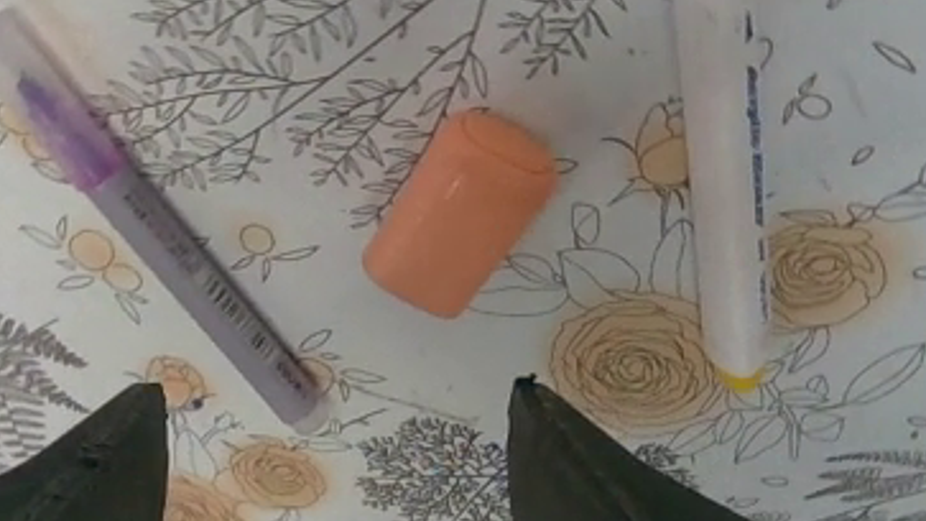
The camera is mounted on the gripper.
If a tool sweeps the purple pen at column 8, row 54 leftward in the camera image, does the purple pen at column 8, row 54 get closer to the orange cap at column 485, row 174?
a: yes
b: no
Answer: b
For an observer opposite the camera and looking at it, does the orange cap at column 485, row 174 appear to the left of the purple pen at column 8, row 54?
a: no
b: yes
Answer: b
